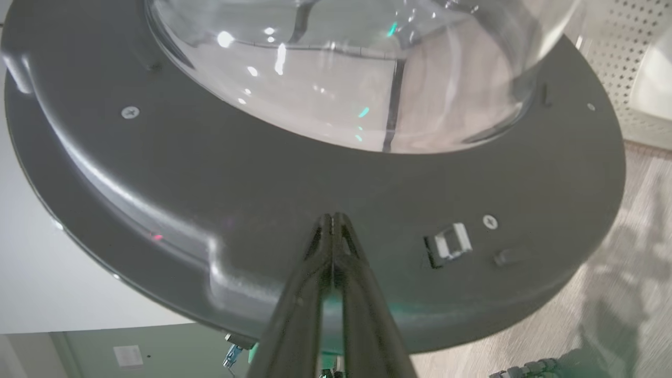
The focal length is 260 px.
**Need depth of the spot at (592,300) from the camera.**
about 41cm

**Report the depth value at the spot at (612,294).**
about 39cm

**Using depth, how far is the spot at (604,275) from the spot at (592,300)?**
about 5cm

